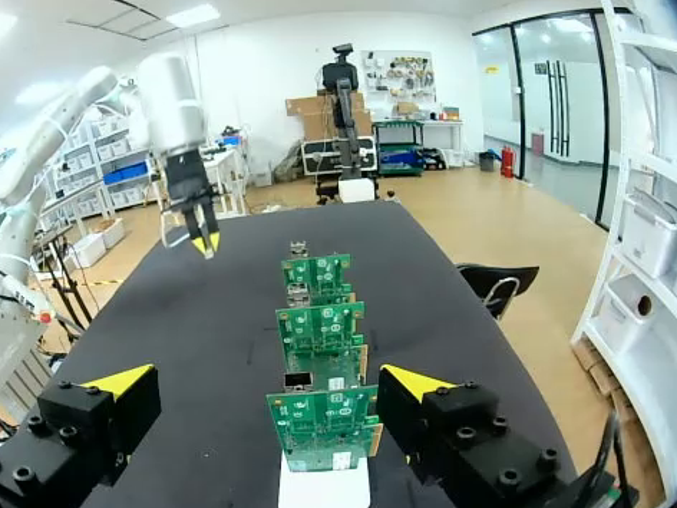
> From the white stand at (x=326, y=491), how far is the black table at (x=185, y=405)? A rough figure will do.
0.2 m
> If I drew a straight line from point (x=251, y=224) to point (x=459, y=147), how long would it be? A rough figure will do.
4.5 m
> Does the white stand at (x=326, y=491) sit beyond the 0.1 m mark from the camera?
Yes
